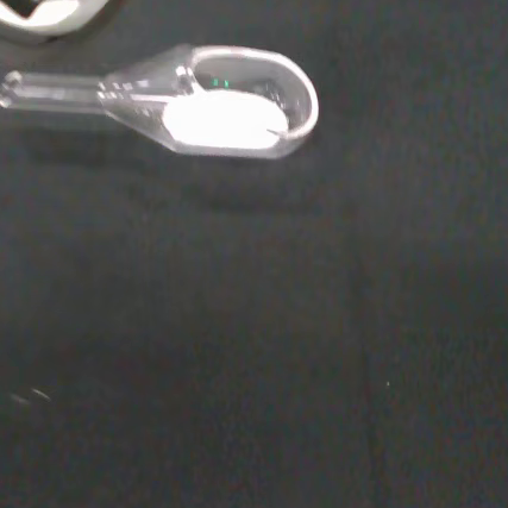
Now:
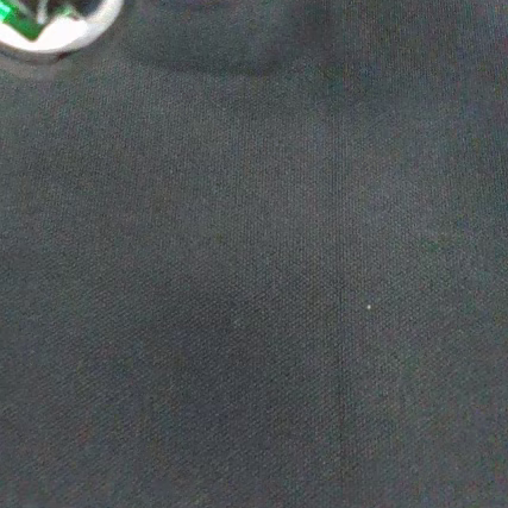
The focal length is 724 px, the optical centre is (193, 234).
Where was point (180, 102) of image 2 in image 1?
[242, 230]
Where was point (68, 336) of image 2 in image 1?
[179, 411]
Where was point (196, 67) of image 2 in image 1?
[251, 202]
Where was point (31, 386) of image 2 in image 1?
[157, 449]
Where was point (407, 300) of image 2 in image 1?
[416, 373]
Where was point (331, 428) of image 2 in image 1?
[369, 470]
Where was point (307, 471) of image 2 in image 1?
[354, 501]
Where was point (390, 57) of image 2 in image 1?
[392, 188]
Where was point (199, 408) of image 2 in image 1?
[276, 460]
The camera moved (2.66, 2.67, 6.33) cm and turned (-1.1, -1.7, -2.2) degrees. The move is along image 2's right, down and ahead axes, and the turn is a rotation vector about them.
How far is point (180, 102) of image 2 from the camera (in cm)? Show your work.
Match in image 1: (242, 230)
Lens distortion: small
With the camera's turn undone = (242, 230) rotated by (1.1, 1.7, 2.2) degrees = (264, 218)
Parallax in y = 218 - 102 = 116 px
Pixels from centre = 218 - 234 = -16 px
Depth = (focal length * move down - pixels from centre * move ahead) / parallax = (724 * 2.67 - (-16) * 6.33) / 116 = (1933.08 - (-101.28)) / 116 = 2034.36 / 116 = 17.5 cm
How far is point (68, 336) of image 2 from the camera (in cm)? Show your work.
Match in image 1: (179, 411)
Lens distortion: small
With the camera's turn undone = (179, 411) rotated by (1.1, 1.7, 2.2) degrees = (194, 396)
Parallax in x = 194 - 68 = 126 px
Pixels from centre = 194 - 193 = 1 px
Depth = (focal length * move right - pixels from centre * move ahead) / parallax = (724 * 2.66 - 1 * 6.33) / 126 = (1925.84 - 6.33) / 126 = 1919.51 / 126 = 15.2 cm
